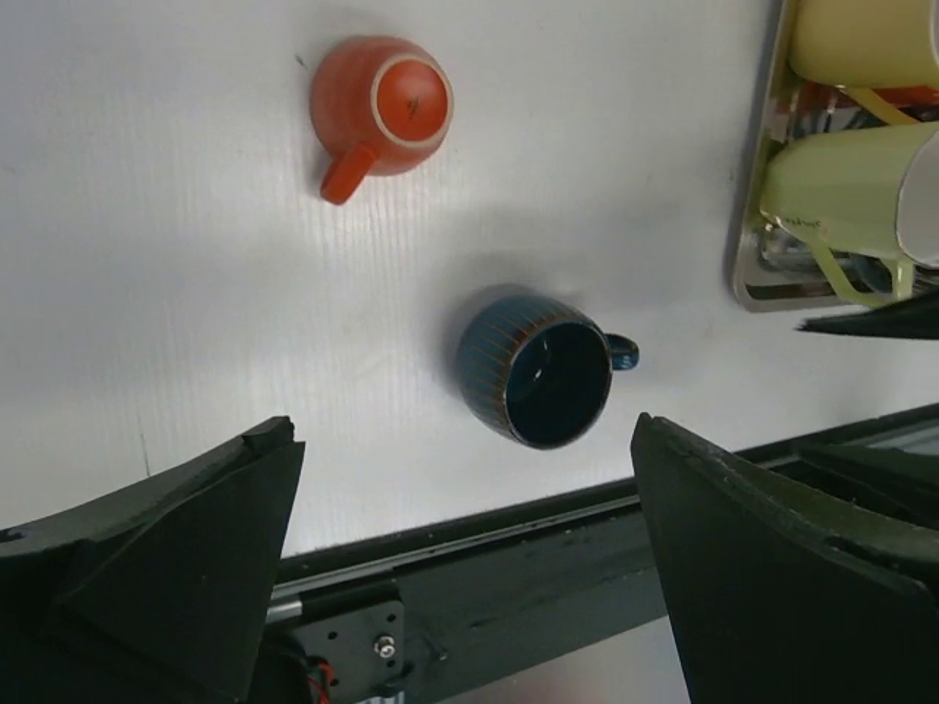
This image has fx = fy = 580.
what is distance of the yellow mug located at (866, 38) to the camera -> Around 13.4 inches.
In this picture, the yellow mug located at (866, 38) is left of the gripper or right? -> For the yellow mug located at (866, 38), it's right.
